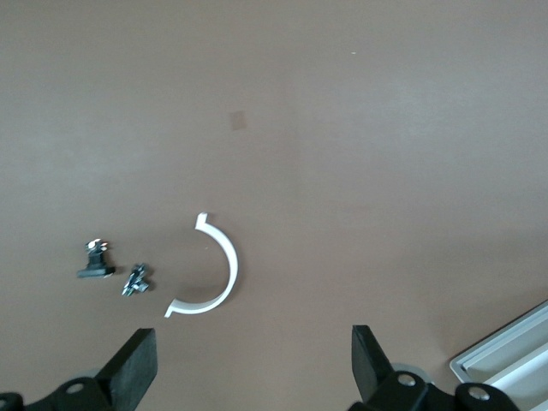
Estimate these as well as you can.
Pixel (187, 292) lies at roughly 59.2 cm from the camera.
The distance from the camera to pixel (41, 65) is 55.1 cm.
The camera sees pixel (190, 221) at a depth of 57.5 cm.
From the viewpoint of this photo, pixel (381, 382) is 10.9 cm away.
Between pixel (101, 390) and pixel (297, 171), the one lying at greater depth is pixel (297, 171).
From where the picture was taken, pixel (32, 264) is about 59.8 cm away.
